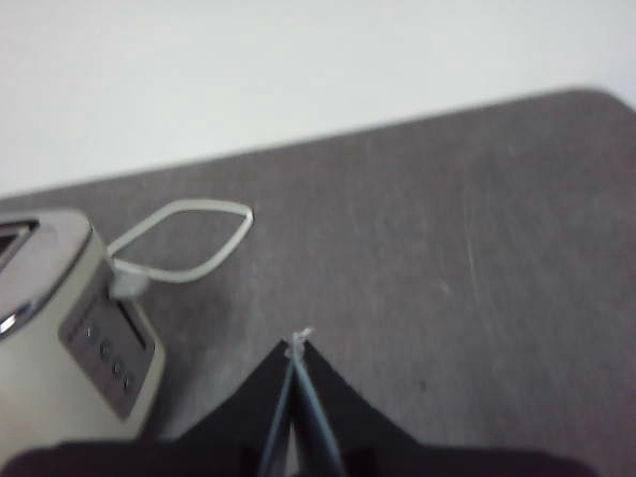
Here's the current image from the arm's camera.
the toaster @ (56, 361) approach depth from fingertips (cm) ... 15
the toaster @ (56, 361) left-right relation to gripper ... left
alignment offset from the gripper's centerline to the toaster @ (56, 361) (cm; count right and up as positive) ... [-16, -10]
